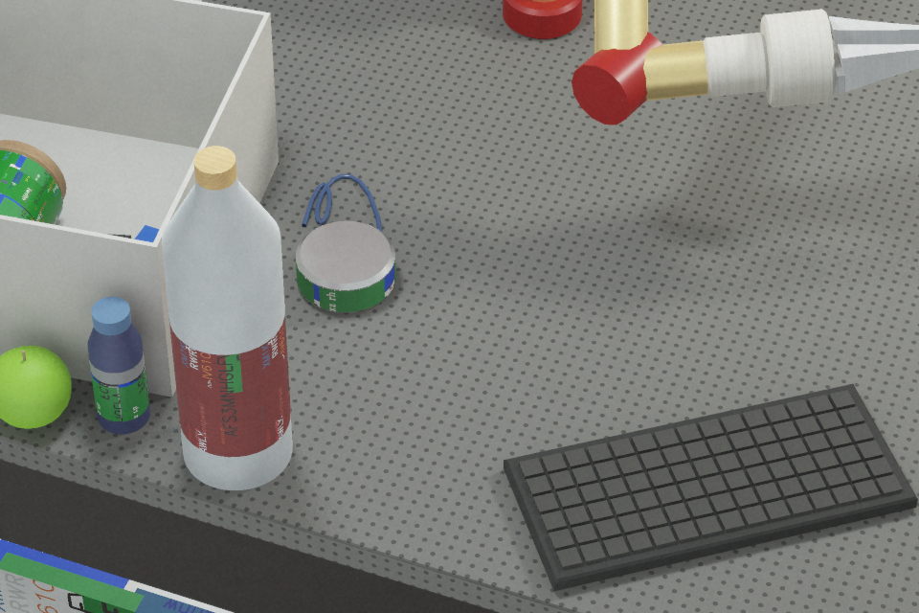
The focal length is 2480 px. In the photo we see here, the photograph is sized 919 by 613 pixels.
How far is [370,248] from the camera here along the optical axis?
2.114 m

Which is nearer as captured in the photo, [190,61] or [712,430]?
[712,430]

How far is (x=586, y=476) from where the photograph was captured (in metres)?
1.959

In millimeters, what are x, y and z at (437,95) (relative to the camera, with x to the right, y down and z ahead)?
(-21, -197, 2312)

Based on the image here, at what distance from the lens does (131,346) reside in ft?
6.400

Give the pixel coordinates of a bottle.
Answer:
(228,329)

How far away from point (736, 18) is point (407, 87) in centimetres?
33.4

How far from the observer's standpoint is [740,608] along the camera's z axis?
1888 millimetres

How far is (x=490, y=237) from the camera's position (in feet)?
7.141

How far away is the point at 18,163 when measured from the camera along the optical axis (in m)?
2.103

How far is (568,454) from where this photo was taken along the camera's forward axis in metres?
1.975

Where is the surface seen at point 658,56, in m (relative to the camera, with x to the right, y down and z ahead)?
(0.165, -0.208, 2.066)

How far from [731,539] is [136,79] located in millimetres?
693

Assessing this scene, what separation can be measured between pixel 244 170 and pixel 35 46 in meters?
0.238

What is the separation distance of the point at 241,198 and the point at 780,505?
49.2 cm

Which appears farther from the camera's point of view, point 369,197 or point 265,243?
point 369,197

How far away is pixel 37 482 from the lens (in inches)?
126.10
